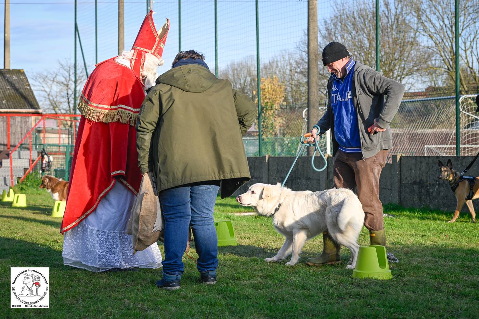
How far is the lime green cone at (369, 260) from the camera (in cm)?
386.3
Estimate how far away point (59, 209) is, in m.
8.742
